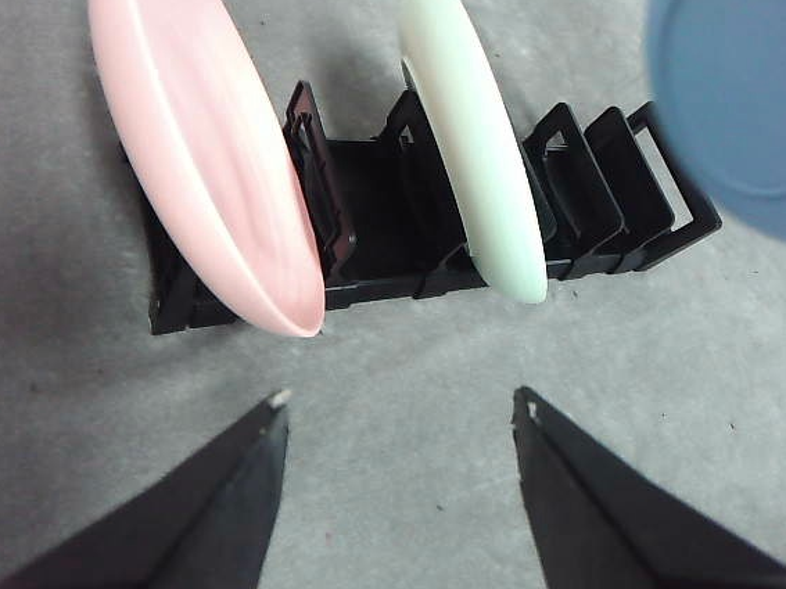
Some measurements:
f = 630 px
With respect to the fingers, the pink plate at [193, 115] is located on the left.
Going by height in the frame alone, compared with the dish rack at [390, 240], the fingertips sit lower.
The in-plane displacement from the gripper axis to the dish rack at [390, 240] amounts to 9 millimeters left and 62 millimeters down.
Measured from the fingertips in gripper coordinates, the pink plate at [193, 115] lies 102 millimeters left, 29 millimeters up and 203 millimeters forward.
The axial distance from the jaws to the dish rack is 285 millimeters.
